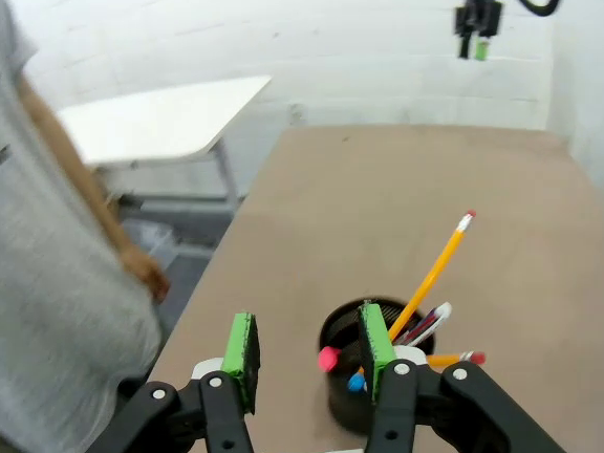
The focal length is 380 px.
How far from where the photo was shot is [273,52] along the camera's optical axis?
155.7cm

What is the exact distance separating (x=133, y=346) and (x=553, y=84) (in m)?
1.795

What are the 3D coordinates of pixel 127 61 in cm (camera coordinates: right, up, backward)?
(-88.9, 84.8, -167.6)

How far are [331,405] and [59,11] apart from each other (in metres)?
2.225

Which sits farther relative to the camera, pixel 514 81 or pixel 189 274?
pixel 189 274

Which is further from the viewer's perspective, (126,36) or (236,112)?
(126,36)

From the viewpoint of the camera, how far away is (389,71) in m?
1.518

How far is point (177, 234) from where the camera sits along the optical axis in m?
2.027

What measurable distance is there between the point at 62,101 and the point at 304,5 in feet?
5.078

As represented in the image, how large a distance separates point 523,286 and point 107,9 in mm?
2008

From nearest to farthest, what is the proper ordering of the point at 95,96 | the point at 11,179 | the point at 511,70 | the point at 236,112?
the point at 11,179
the point at 236,112
the point at 511,70
the point at 95,96

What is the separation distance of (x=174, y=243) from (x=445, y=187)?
155.7 centimetres

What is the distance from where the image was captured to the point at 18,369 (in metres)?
0.312

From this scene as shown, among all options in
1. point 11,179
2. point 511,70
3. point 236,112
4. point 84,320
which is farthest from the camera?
point 511,70

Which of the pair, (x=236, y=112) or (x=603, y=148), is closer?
(x=236, y=112)

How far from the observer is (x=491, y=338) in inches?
13.39

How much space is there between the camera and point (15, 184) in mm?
335

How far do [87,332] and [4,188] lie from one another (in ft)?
0.672

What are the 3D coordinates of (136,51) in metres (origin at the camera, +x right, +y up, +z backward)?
(-0.820, 0.875, -1.636)

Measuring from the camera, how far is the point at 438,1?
1.273m

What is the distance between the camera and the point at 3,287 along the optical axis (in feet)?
1.006

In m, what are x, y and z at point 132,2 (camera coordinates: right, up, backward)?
(-0.799, 1.069, -1.461)

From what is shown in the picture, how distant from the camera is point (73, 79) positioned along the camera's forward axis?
5.827 feet
